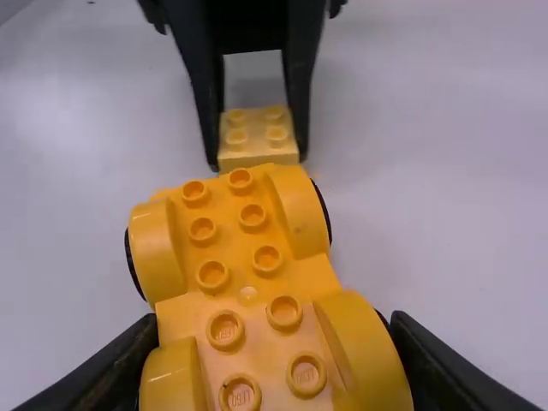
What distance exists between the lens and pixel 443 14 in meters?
0.257

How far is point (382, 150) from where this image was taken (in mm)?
159

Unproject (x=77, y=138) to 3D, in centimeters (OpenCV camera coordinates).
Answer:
(-10.8, -3.9, 18.2)

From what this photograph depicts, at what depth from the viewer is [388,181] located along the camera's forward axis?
146 millimetres

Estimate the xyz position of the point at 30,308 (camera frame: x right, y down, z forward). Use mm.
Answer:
(-86, 35, 117)

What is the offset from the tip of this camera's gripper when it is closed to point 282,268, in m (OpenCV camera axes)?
(0.002, -0.018, 0.003)

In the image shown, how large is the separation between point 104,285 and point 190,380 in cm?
6.7

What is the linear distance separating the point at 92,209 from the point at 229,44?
109 mm

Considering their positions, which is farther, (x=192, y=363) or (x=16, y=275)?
(x=16, y=275)

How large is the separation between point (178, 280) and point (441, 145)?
13.5 centimetres

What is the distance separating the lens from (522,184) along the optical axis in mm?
140

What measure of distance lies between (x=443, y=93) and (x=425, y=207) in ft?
0.292

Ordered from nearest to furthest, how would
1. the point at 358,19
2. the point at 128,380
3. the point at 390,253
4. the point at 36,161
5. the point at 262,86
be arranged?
the point at 128,380 < the point at 390,253 < the point at 36,161 < the point at 262,86 < the point at 358,19

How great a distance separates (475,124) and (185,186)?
0.480 ft

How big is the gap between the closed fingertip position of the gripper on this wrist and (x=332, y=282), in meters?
0.021

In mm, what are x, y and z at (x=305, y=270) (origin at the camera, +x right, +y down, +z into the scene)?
(9, 18, 98)

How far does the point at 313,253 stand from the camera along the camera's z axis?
0.329ft

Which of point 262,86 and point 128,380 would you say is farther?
point 262,86

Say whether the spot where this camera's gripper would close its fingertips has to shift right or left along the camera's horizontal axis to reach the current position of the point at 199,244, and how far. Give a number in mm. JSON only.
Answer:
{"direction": "left", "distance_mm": 24}

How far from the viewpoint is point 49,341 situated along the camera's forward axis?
0.109 m

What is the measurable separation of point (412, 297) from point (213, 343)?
67mm

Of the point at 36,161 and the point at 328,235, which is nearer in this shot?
the point at 328,235

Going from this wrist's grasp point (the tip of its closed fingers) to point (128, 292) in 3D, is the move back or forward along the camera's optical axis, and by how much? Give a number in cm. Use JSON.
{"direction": "forward", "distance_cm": 2.4}

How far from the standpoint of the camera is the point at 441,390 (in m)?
0.065

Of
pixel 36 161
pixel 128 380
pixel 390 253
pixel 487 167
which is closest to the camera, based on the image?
pixel 128 380

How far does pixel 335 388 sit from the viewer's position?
7.8 cm

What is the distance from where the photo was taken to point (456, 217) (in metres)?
0.131
